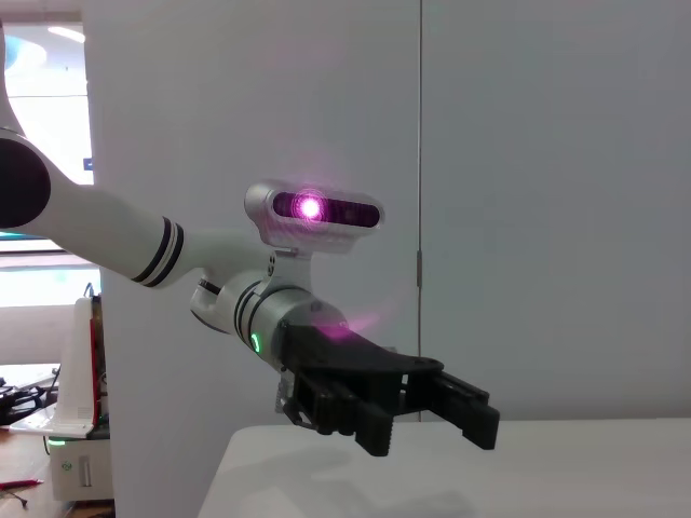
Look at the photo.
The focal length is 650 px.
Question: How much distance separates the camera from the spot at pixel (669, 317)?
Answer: 783 mm

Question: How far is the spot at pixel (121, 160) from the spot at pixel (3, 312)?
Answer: 3652 mm

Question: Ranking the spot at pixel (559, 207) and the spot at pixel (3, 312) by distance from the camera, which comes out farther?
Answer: the spot at pixel (3, 312)

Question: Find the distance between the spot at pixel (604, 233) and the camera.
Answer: 766 mm

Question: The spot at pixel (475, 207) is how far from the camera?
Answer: 756 mm

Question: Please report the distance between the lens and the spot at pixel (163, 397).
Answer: 791 mm

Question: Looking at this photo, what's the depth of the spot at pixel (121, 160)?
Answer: 747 mm

